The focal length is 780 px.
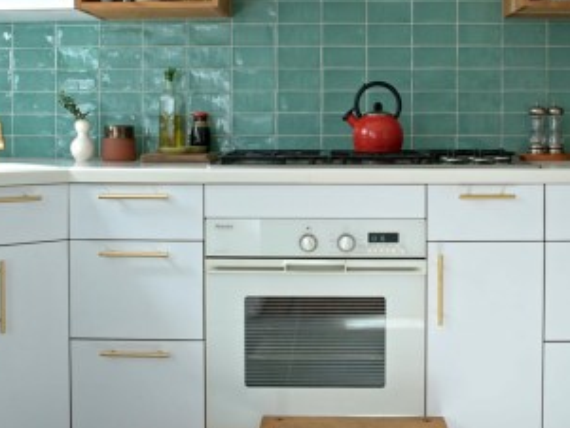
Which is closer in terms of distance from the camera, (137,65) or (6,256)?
(6,256)

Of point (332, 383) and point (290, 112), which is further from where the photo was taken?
point (290, 112)

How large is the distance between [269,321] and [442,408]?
0.56 m

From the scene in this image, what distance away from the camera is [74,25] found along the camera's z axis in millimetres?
2916

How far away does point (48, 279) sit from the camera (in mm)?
2330

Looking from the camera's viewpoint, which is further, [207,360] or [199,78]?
[199,78]

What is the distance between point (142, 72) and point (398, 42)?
97 centimetres

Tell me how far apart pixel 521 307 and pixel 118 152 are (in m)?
1.44

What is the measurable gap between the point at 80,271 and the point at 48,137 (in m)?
0.83

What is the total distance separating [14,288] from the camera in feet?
7.51

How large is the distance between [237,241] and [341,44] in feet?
3.15

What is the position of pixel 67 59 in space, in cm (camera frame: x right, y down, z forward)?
(-82, -59, 294)

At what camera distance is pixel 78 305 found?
2.36 meters

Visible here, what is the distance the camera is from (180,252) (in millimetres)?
2326

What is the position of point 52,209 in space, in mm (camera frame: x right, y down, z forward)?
(-684, -18, 2326)

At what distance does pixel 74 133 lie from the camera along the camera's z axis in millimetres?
2975

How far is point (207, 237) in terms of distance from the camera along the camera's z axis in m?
2.31

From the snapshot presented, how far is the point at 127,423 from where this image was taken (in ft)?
7.82

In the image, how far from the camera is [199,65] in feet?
9.50

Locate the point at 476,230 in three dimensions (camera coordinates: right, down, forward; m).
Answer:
(0.56, 0.04, 2.27)

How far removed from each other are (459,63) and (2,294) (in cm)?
174
